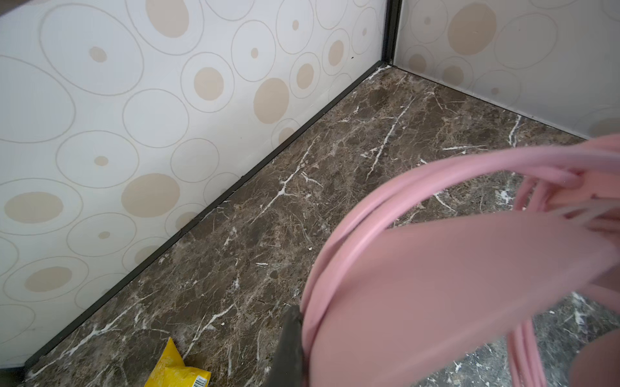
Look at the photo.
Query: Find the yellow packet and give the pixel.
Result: (178, 368)
